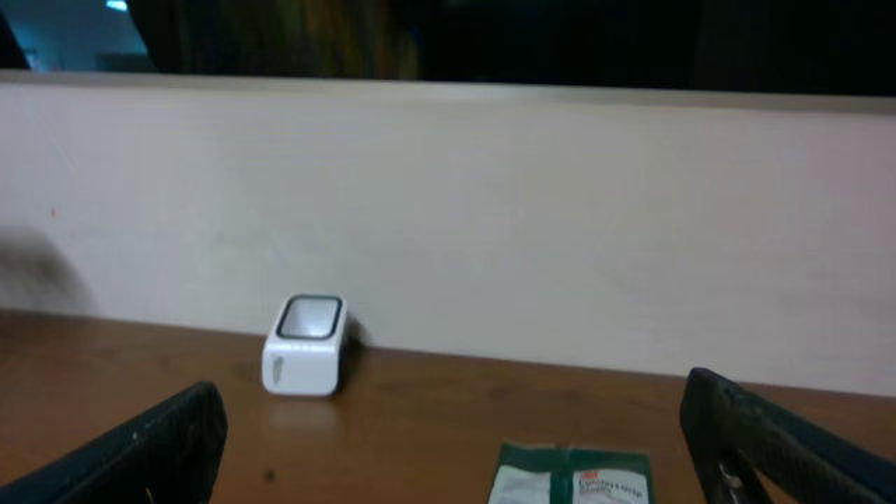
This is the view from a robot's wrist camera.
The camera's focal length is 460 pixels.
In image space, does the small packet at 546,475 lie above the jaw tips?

no

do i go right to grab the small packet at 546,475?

yes

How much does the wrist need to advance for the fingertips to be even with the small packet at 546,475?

about 8.5 inches

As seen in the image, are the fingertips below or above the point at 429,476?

above

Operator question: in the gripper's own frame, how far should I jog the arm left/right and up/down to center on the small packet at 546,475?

right: 3.6 inches and down: 11.2 inches

